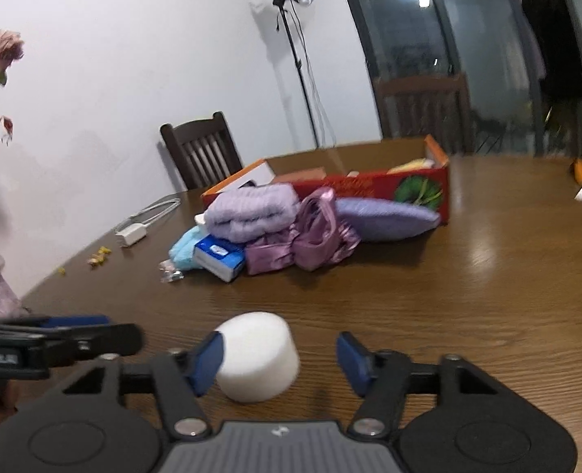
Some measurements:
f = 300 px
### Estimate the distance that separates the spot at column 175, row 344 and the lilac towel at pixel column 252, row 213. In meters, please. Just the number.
0.146

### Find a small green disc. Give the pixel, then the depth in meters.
Not in this picture

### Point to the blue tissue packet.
column 219, row 258

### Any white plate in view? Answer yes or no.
No

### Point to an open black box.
Can't see any open black box

